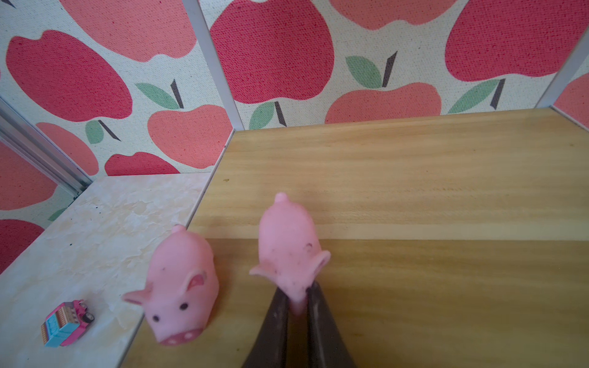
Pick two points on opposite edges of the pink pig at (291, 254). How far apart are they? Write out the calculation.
True size ≈ 3.1 cm
Opposite edges: (258, 237), (321, 269)
Size in the image = √((321 − 258)² + (269 − 237)²) = 71 px
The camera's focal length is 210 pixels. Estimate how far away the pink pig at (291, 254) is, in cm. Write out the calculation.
Distance from the camera = focal length × true size / size in the image = 210 × 3.1 / 71 = 9.2 cm
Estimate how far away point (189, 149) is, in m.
0.419
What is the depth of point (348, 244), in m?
0.117
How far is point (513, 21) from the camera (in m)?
0.259
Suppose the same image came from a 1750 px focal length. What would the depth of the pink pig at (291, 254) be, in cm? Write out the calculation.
Distance from the camera = focal length × true size / size in the image = 1750 × 3.1 / 71 = 76.4 cm
